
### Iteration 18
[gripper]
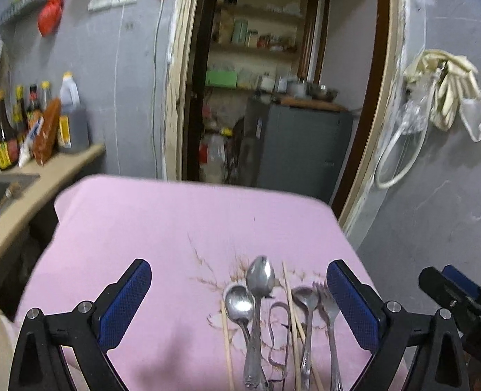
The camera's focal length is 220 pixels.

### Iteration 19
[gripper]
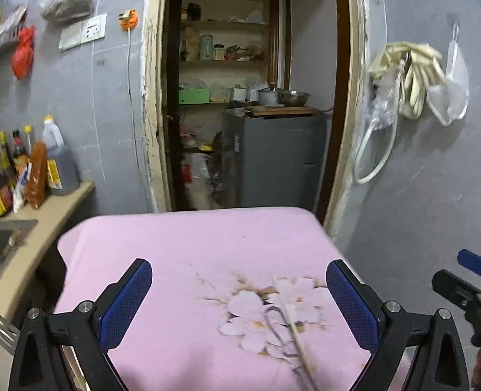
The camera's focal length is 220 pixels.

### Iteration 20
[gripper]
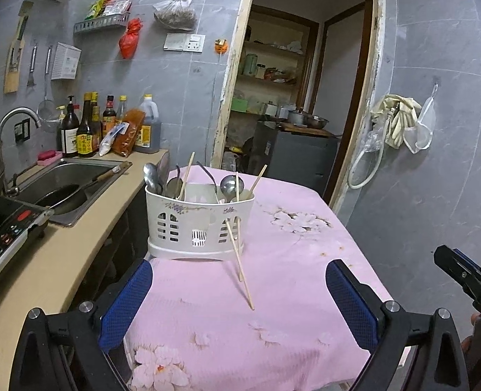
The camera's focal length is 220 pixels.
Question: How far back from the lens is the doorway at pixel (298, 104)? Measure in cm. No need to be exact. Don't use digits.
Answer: Two hundred four centimetres.

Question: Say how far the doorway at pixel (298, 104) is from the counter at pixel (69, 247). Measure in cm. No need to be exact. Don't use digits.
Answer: Two hundred twenty-three centimetres.

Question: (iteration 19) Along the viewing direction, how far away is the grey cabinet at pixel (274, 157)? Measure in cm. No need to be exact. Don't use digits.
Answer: One hundred ten centimetres.

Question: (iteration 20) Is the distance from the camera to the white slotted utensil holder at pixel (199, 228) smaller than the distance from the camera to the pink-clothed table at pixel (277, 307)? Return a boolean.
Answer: False

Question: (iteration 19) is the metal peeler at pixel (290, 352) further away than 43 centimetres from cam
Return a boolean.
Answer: False

